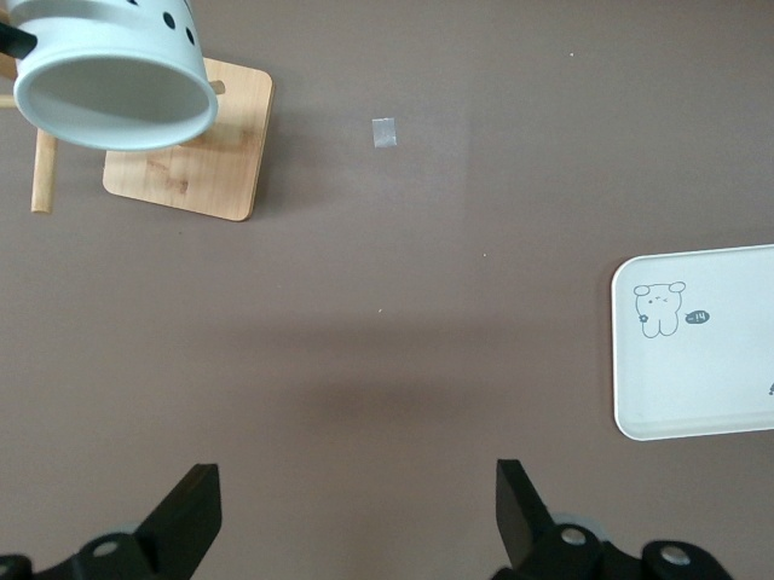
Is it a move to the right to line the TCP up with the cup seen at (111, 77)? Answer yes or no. No
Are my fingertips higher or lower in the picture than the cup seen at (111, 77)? Lower
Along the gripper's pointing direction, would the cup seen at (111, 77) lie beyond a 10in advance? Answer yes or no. No
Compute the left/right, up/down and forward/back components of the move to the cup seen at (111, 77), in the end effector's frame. 6.0in to the left, 7.0in up, 4.7in forward
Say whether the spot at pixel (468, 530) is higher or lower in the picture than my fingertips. Lower
